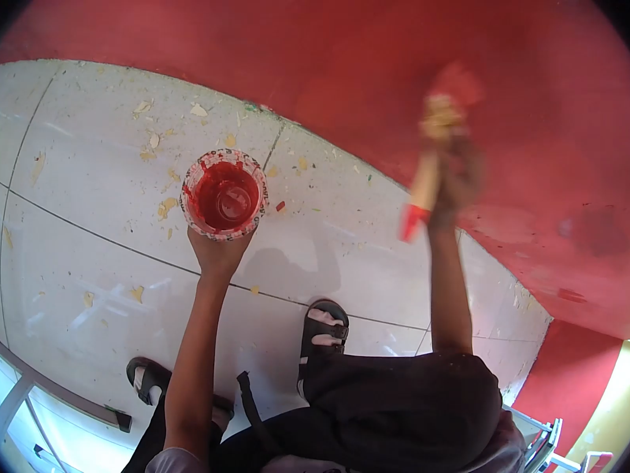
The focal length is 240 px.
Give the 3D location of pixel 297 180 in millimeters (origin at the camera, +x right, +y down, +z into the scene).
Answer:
(-32, -106, 454)

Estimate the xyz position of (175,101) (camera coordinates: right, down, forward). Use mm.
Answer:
(-256, -254, 346)

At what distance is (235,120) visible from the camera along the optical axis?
394mm

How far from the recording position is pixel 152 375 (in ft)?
1.081

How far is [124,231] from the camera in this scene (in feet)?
1.107

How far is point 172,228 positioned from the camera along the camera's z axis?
37.0 cm

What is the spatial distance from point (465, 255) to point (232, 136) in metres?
0.758

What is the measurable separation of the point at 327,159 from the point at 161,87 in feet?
1.209

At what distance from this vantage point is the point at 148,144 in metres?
0.335

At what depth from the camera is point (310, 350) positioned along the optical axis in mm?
439

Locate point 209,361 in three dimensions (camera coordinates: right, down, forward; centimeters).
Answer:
(-14.6, 17.2, 28.1)

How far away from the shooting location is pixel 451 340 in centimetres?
29.7

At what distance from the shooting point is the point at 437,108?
0.194 metres

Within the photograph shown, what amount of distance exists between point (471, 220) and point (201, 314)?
0.647 m

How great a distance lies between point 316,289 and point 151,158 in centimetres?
60.5

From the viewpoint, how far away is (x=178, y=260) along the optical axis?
0.379 meters
